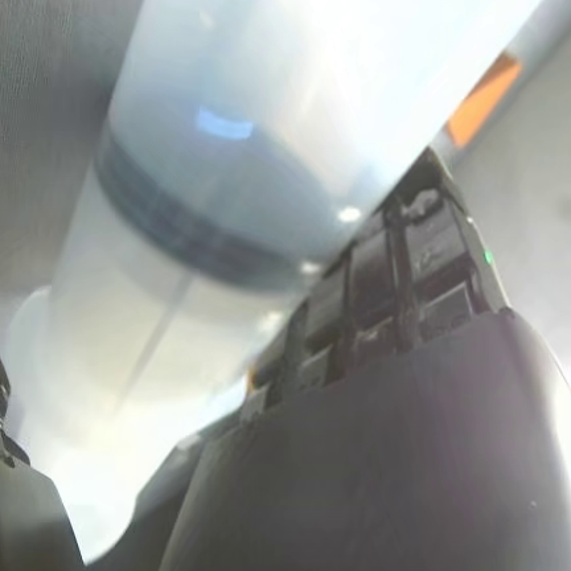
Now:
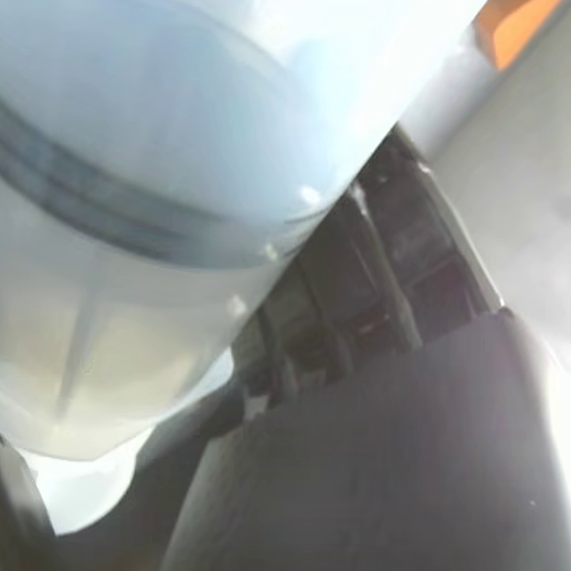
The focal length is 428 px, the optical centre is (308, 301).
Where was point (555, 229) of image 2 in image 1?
[523, 278]
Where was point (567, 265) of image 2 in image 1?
[536, 312]
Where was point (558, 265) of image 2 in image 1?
[528, 312]
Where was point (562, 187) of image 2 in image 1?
[527, 240]
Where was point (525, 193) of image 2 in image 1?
[494, 245]
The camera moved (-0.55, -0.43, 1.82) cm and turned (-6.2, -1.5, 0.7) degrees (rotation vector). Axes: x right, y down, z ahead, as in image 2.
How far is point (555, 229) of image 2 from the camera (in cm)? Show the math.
Same point in image 1: (523, 278)
Lens distortion: small
With the camera's turn undone = (523, 278) rotated by (6.2, 1.5, -0.7) degrees = (539, 228)
Parallax in x = 539 - 555 = -16 px
Pixels from centre = 539 - 308 = 231 px
Depth = (focal length * move right - pixels from centre * move ahead) / parallax = (428 * (-0.55) - 231 * 1.82) / (-16) = (-235.4 - 420.42) / (-16) = -655.82 / (-16) = 41.0 cm
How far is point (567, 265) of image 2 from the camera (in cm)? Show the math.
Same point in image 1: (536, 312)
Lens distortion: small
With the camera's turn undone = (536, 312) rotated by (6.2, 1.5, -0.7) degrees = (551, 263)
Parallax in x = 551 - 567 = -16 px
Pixels from centre = 551 - 308 = 243 px
Depth = (focal length * move right - pixels from centre * move ahead) / parallax = (428 * (-0.55) - 243 * 1.82) / (-16) = (-235.4 - 442.26) / (-16) = -677.66 / (-16) = 42.4 cm
